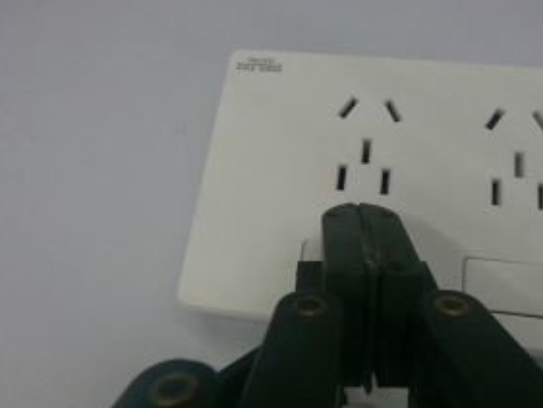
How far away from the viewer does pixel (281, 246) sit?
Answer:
0.120 m
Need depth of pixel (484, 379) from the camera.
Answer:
0.052 m
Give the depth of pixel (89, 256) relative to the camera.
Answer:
0.156 m
